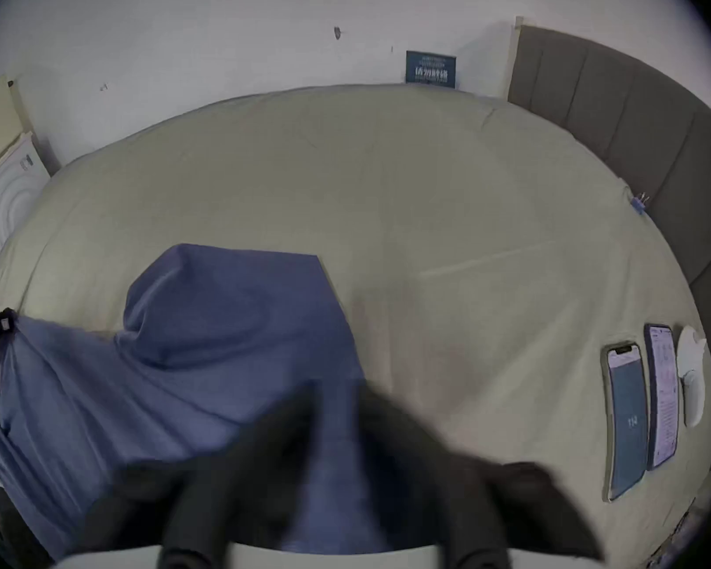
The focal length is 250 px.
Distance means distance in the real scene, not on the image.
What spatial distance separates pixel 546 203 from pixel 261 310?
33.0 centimetres

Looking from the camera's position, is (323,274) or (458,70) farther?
(458,70)

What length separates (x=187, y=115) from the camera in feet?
1.867

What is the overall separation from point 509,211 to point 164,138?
76.3 centimetres

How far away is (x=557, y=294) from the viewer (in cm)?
17.5

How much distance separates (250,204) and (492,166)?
1.026 feet

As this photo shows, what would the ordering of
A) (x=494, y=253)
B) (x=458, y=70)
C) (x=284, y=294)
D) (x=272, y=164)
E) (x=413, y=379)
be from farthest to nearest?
(x=458, y=70) > (x=272, y=164) > (x=494, y=253) > (x=284, y=294) > (x=413, y=379)

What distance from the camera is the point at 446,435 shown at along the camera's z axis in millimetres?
128

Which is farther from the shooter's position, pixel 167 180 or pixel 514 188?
pixel 167 180

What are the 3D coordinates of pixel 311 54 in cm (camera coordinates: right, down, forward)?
(-12.4, -71.6, 54.7)

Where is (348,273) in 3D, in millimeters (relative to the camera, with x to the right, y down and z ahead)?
(-5, -9, 191)

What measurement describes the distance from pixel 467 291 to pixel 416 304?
0.141ft

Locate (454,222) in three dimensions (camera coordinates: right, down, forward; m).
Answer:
(0.095, -0.058, 0.221)

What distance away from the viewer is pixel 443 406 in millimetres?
137

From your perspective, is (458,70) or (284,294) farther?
(458,70)

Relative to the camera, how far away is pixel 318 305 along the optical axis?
0.167 metres

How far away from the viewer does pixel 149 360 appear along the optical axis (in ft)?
0.455

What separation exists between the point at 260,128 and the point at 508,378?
51.2cm

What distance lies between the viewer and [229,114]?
478 millimetres

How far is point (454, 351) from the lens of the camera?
0.156 m

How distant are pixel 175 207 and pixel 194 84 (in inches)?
28.98

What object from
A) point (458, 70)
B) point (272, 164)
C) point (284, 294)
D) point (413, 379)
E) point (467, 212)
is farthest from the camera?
point (458, 70)

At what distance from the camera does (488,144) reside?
325 millimetres
